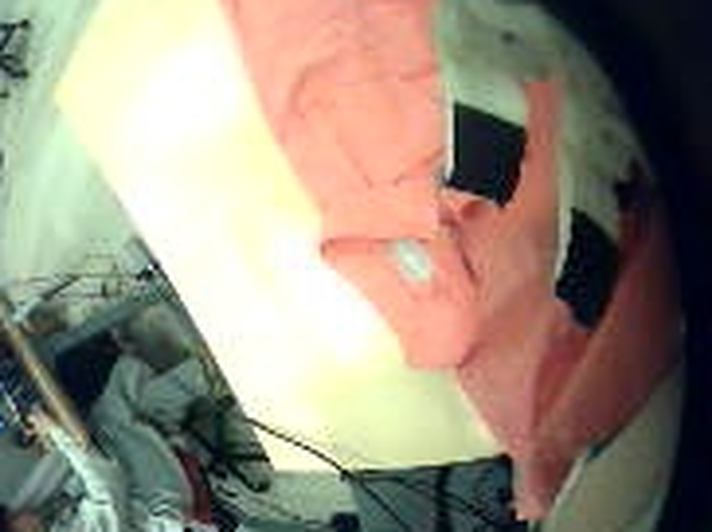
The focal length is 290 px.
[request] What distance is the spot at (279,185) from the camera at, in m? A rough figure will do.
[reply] It's about 0.32 metres away.
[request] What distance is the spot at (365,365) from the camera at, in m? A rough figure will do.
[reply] It's about 0.35 metres away.
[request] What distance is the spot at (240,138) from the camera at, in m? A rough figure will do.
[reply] It's about 0.31 metres away.
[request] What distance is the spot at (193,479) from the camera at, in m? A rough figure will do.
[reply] It's about 0.85 metres away.
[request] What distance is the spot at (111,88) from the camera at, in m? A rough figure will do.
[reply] It's about 0.31 metres away.
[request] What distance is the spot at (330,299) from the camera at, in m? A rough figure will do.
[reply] It's about 0.34 metres away.
